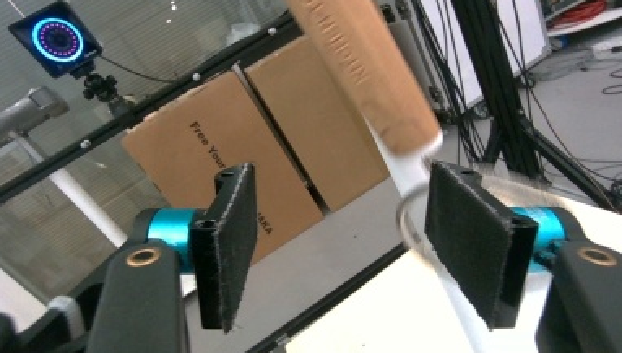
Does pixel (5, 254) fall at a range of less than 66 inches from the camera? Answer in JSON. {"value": false}
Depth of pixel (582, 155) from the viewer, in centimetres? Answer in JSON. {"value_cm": 144.1}
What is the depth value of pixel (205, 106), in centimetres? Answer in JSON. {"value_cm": 169.1}
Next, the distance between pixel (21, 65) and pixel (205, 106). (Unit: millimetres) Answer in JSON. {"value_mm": 1271}
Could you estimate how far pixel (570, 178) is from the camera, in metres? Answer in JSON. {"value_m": 1.114}
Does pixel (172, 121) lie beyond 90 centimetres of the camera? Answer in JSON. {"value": true}
